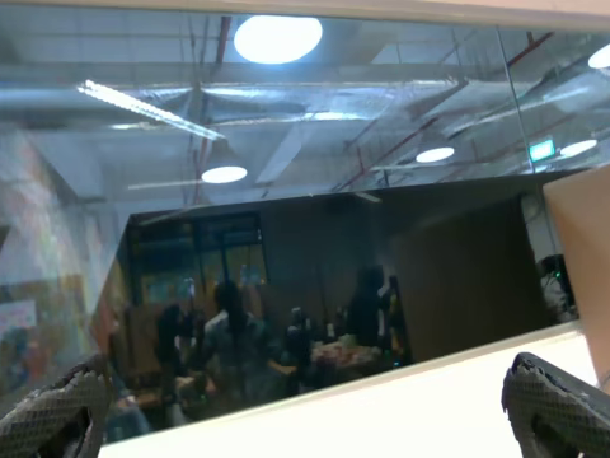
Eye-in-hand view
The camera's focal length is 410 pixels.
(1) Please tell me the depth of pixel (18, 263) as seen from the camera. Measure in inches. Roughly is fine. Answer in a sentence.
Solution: The distance between the lens and pixel (18, 263) is 30 in.
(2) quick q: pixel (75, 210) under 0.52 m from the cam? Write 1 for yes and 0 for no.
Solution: 0
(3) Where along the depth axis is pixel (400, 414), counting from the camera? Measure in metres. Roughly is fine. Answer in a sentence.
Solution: Pixel (400, 414) appears at a camera distance of 0.90 m.
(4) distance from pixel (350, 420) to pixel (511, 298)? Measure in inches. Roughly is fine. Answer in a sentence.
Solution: The estimated distance from pixel (511, 298) to pixel (350, 420) is 22 in.
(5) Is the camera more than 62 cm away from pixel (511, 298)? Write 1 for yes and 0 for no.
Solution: 1
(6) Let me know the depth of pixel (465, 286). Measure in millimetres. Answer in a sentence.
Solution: The camera sees pixel (465, 286) at a depth of 1069 mm.
